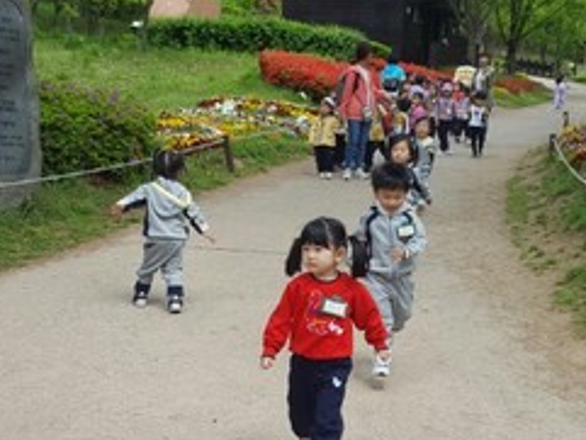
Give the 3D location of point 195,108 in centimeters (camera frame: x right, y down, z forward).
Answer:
(-205, -238, 2082)

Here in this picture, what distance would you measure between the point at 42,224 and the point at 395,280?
524 cm

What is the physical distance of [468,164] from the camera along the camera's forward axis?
18620 mm

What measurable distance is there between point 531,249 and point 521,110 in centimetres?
2602

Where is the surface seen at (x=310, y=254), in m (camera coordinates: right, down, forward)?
(0.09, 0.17, 4.98)

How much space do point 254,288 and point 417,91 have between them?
11.1 m

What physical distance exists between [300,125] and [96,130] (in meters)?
7.84

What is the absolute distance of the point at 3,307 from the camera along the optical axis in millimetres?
8124

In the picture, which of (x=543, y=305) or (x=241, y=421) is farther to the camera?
(x=543, y=305)

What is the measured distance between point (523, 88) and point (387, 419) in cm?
4010

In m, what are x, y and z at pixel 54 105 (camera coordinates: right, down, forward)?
(-3.03, -1.47, 12.63)

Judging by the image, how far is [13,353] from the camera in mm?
6949

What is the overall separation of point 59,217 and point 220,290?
124 inches

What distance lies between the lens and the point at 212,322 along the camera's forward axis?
312 inches

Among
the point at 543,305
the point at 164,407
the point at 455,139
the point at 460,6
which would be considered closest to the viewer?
the point at 164,407

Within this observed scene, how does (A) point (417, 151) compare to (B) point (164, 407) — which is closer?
(B) point (164, 407)

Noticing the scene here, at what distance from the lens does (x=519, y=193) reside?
14937mm

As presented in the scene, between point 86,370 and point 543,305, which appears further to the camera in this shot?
point 543,305

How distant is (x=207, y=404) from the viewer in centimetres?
607

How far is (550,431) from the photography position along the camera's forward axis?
5993mm

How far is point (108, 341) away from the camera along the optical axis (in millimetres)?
7325

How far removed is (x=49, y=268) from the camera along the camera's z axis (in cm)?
955

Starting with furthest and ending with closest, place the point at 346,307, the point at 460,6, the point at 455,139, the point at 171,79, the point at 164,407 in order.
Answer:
1. the point at 460,6
2. the point at 171,79
3. the point at 455,139
4. the point at 164,407
5. the point at 346,307
